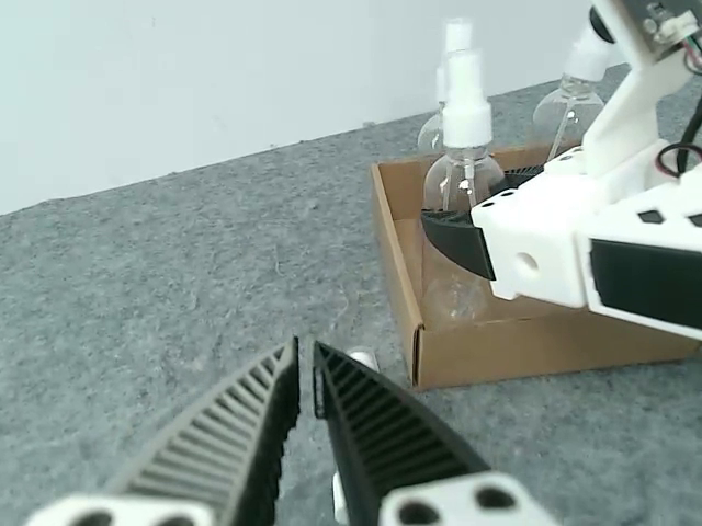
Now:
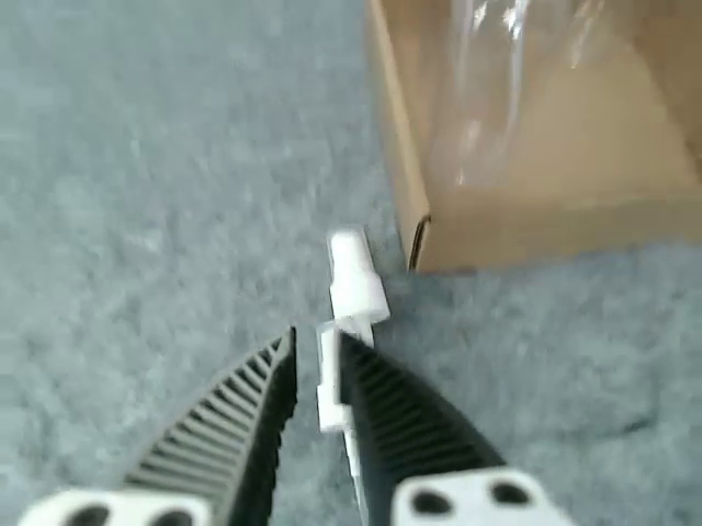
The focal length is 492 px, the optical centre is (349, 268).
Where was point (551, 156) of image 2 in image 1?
[526, 299]
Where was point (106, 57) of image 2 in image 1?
[179, 238]
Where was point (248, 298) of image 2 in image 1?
hidden
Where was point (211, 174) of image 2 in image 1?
[251, 316]
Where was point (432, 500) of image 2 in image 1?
on the gripper
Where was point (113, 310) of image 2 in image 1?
[159, 423]
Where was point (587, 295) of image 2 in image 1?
[569, 405]
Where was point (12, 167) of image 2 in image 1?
[93, 314]
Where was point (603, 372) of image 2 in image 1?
[593, 471]
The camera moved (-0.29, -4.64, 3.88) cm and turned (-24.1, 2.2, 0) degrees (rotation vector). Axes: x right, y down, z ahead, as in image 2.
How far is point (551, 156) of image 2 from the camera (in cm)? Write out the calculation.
Same point in image 1: (526, 299)
Lens distortion: small
Corrected for the turn = (526, 299) rotated by (24.1, -2.2, 0) degrees = (515, 85)
Parallax in y = 85 - 156 = -71 px
Pixels from centre = 85 - 268 = -183 px
Depth = (focal length × move down - pixels from centre × move ahead) / parallax = (492 × (-4.64) - (-183) × 3.88) / (-71) = (-2282.88 - (-710.04)) / (-71) = -1572.84 / (-71) = 22.2 cm
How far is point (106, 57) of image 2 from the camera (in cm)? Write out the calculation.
Same point in image 1: (179, 238)
Lens distortion: small
Corrected for the turn = (179, 238) rotated by (24.1, -2.2, 0) degrees = (134, 9)
Parallax in y = 9 - 57 = -48 px
Pixels from centre = 9 - 268 = -259 px
Depth = (focal length × move down - pixels from centre × move ahead) / parallax = (492 × (-4.64) - (-259) × 3.88) / (-48) = (-2282.88 - (-1004.92)) / (-48) = -1277.96 / (-48) = 26.6 cm
